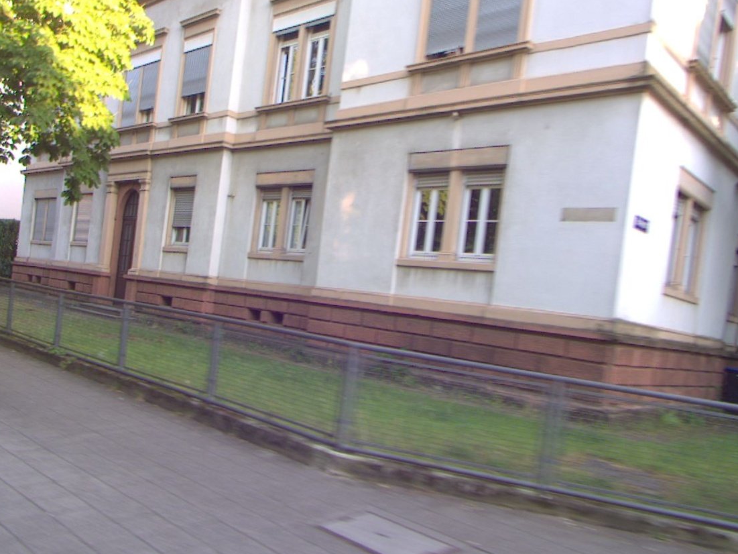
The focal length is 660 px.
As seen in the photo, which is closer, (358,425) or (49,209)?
(358,425)

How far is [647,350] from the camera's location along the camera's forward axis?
1048 centimetres

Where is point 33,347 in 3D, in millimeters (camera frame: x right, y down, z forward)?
(-5236, 1056, 9914)

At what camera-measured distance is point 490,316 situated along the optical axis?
10867mm

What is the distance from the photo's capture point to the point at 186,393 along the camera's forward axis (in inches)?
284

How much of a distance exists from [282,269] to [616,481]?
10473 millimetres

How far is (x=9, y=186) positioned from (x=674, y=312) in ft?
105

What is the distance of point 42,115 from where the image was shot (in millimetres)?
10083

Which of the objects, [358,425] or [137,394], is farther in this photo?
[137,394]

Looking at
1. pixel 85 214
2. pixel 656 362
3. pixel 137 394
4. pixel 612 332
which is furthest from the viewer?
pixel 85 214

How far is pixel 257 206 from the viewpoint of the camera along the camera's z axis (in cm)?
1630

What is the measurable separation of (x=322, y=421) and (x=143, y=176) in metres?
14.1

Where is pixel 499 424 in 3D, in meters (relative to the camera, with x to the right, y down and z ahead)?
(1.56, 1.72, 8.04)

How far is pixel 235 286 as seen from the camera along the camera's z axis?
16.1 metres

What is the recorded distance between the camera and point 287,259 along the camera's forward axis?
602 inches

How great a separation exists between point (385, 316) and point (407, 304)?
0.50 m

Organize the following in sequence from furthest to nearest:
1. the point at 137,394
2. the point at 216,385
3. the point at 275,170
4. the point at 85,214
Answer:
the point at 85,214 > the point at 275,170 > the point at 137,394 > the point at 216,385

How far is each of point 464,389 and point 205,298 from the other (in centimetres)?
813

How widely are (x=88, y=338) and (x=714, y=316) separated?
1185cm

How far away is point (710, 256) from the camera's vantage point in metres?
12.8

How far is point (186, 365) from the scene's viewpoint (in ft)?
31.2

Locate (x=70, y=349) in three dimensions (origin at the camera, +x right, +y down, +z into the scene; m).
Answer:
(-4.33, 1.01, 9.23)

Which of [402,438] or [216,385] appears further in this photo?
[216,385]
